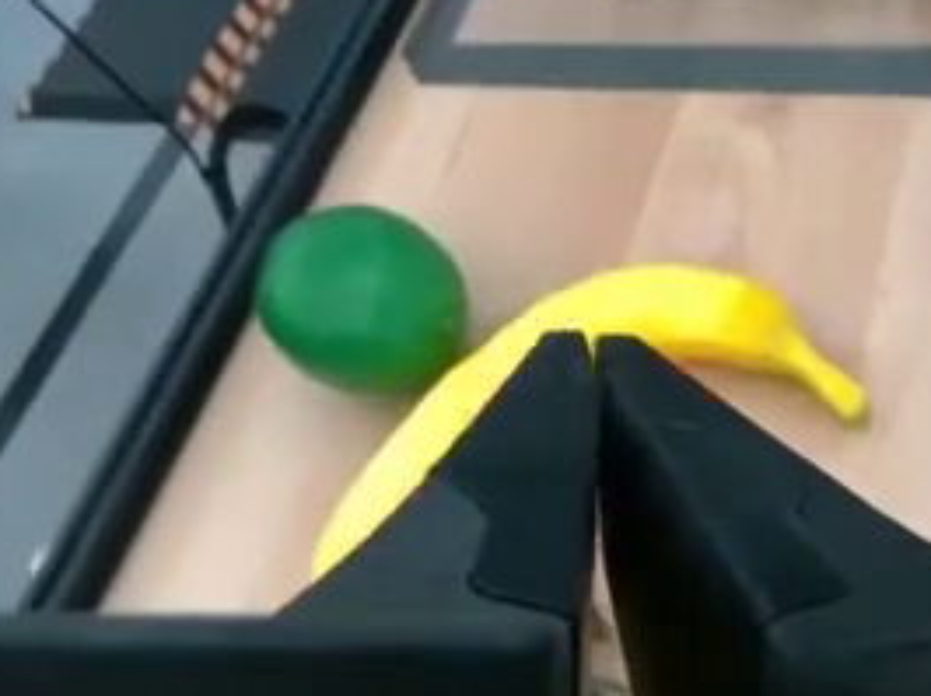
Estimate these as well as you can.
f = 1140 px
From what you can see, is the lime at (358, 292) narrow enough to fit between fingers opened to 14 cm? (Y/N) Y
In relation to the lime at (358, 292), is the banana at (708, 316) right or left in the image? right
